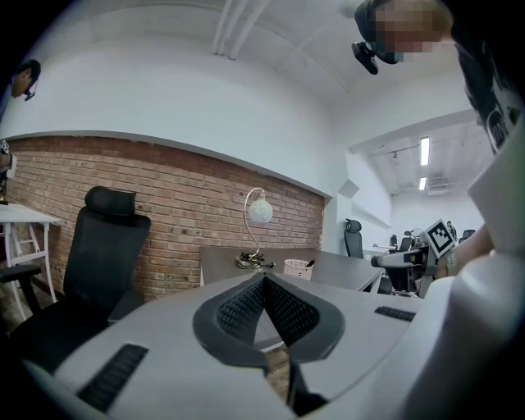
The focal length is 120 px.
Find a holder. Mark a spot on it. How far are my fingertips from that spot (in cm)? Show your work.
Where the fingertips would meet: at (271, 266), depth ≈ 11.0 cm
Holder: at (296, 268), depth ≈ 32.1 cm
Ahead = object depth - fingertip depth = 32.1 - 11.0 = 21.1 cm
Right of the fingertips ≈ 8.6 cm
Down from the fingertips ≈ 11.3 cm
Distance = sqrt(ahead^2 + right^2 + down^2) = sqrt(21.1^2 + 8.6^2 + 11.3^2) = 25.4 cm
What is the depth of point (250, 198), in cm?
105.8
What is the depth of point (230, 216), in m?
0.961
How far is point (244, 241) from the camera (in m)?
0.999
